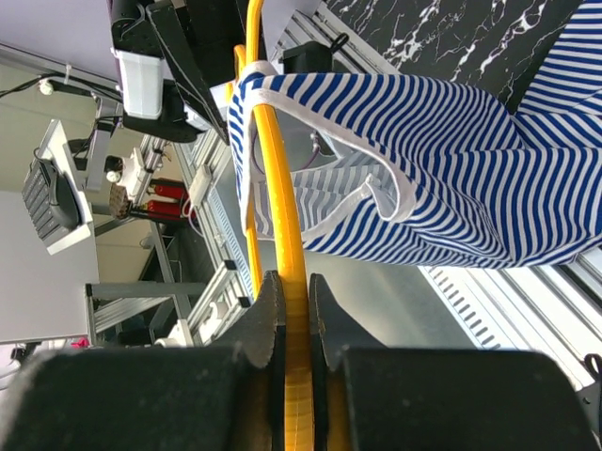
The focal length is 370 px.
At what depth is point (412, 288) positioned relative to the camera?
523 mm

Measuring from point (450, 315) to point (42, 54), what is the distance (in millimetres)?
804

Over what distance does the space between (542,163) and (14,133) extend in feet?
8.49

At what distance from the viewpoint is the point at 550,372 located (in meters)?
0.03

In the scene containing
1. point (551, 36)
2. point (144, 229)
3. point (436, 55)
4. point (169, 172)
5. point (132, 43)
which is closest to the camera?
point (132, 43)

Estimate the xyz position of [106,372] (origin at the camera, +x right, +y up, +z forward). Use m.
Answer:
(-0.018, -0.013, 0.032)

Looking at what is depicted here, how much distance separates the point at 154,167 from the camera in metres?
1.39

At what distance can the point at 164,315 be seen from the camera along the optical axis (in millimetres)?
2733

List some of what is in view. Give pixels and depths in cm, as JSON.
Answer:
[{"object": "yellow bar", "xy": [282, 198], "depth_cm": 13.8}]

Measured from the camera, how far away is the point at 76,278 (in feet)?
7.22

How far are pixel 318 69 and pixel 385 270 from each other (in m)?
0.32

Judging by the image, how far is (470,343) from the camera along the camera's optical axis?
455mm

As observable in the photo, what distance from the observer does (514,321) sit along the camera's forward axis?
42.1 centimetres

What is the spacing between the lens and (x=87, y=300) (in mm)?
2149

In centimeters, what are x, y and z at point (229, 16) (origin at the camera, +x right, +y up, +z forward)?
(-6.7, 18.8, 32.2)

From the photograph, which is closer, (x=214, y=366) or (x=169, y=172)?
(x=214, y=366)

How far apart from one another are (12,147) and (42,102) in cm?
33.3

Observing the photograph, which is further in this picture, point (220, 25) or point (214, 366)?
point (220, 25)
